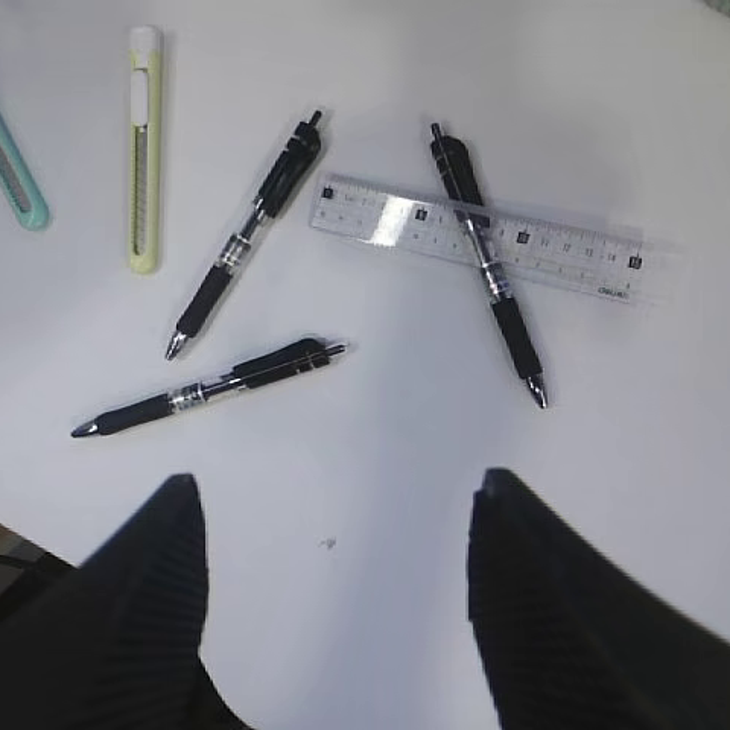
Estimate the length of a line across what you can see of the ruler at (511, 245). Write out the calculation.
Real size ≈ 17.2 cm
Opposite edges: (314, 203), (665, 278)
Size in pixels = √((665 − 314)² + (278 − 203)²) = 359 px
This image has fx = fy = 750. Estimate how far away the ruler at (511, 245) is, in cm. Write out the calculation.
Depth = focal length × real size / size in pixels = 750 × 17.2 / 359 = 35.9 cm
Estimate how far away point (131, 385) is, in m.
0.39
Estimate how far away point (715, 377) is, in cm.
34.3
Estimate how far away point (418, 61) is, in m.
0.38
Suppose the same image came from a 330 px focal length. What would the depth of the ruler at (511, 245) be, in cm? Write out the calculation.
Depth = focal length × real size / size in pixels = 330 × 17.2 / 359 = 15.8 cm
